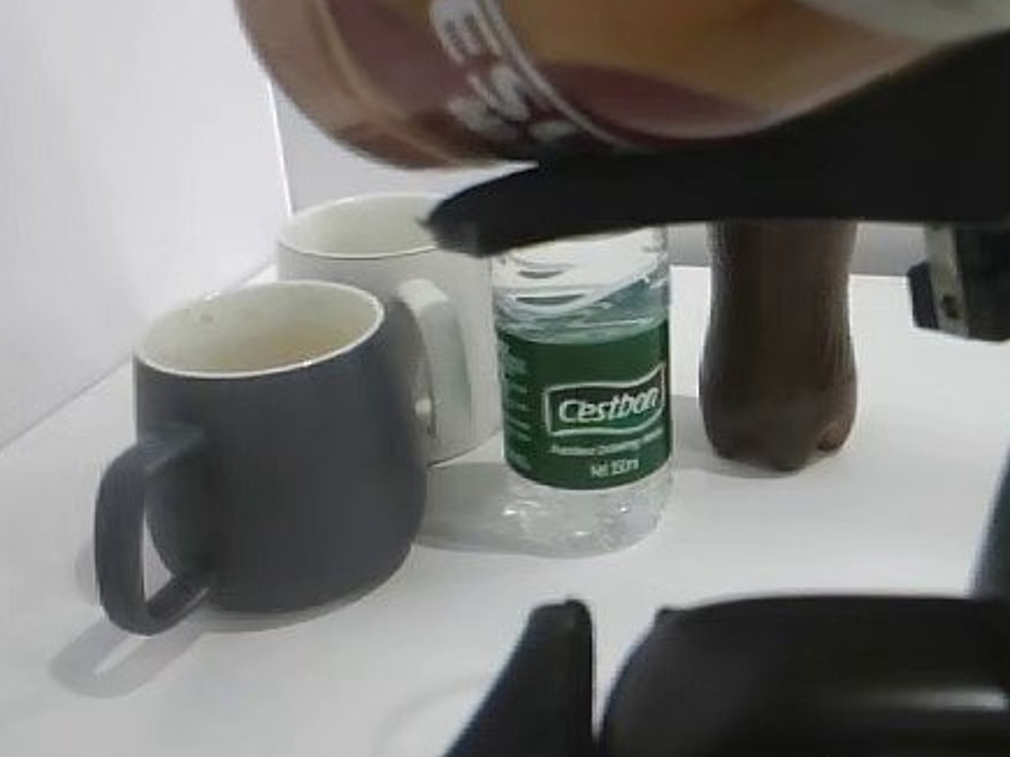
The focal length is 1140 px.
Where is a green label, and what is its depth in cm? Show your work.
Pixel: (583, 402)
Opposite edges: (504, 411), (667, 404)
Span in pixels = √((667 − 504)² + (411 − 404)²) = 163 px
Real span ≈ 5.4 cm
Distance = focal length × real span / span in pixels = 1140 × 5.4 / 163 = 37.8 cm
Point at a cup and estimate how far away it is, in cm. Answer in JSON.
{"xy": [275, 467], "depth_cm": 33.7}
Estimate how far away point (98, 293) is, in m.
0.526
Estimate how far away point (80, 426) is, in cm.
48.4
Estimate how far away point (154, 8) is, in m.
0.556
